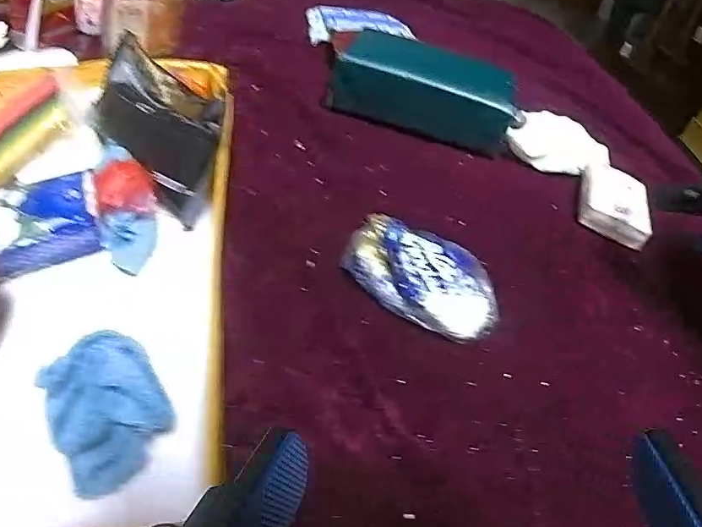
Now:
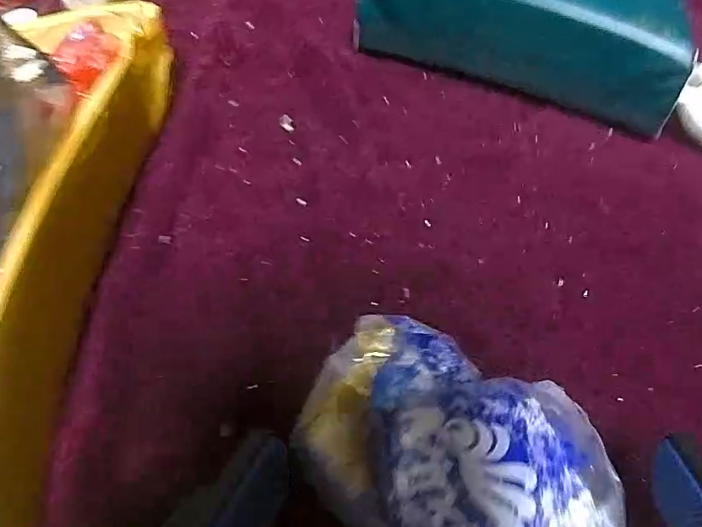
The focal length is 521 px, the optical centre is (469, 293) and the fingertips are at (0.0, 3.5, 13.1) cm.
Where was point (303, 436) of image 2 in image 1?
[353, 255]
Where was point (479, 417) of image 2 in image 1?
[432, 238]
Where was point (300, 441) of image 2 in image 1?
[349, 259]
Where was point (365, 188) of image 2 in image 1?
[349, 177]
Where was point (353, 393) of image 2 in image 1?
[373, 239]
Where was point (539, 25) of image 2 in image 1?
[432, 97]
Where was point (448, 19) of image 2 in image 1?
[382, 93]
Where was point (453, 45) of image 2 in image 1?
[383, 107]
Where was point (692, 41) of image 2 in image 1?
[516, 103]
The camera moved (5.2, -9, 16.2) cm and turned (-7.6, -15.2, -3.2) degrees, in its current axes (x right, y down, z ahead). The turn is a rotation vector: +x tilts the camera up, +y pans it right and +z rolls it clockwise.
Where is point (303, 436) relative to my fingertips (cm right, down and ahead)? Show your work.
Match in image 1: (353, 255)
Lens distortion: small
Without the rotation = (353, 255) rotated by (7.6, 15.2, 3.2) degrees = (497, 183)
Shift in y = 183 - 436 = -253 px
Pixels from centre = 183 - 293 = -110 px
Depth = (focal length * move down - pixels from centre * move ahead) / shift = (521 * (-9) - (-110) * 16.2) / (-253) = (-4689 - (-1782)) / (-253) = -2907 / (-253) = 11.5 cm
Right of the camera ≈ -3.9 cm
Down from the camera ≈ 3.4 cm
Offset = (right, down, depth) - fingertips = (-3.9, 3.4, 11.5) - (0.0, 3.5, 13.1) = (-3.9, -0.1, -1.6) cm
Between the fingers? maybe
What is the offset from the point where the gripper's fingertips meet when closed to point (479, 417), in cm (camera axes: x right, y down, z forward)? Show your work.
Match in image 1: (432, 238)
Lens distortion: small
Without the rotation = (432, 238) rotated by (7.6, 15.2, 3.2) degrees = (578, 167)
Shift in y = 167 - 417 = -250 px
Pixels from centre = 167 - 293 = -126 px
Depth = (focal length * move down - pixels from centre * move ahead) / shift = (521 * (-9) - (-126) * 16.2) / (-250) = (-4689 - (-2041.2)) / (-250) = -2647.8 / (-250) = 10.6 cm
Right of the camera = (x - centre x) * depth / focal length = (479 - 469) * 10.6 / 521 = 0.2 cm
Down from the camera = (y - centre y) * depth / focal length = (417 - 293) * 10.6 / 521 = 2.5 cm
Offset = (right, down, depth) - fingertips = (0.2, 2.5, 10.6) - (0.0, 3.5, 13.1) = (0.2, -1.0, -2.5) cm
Between the fingers? maybe
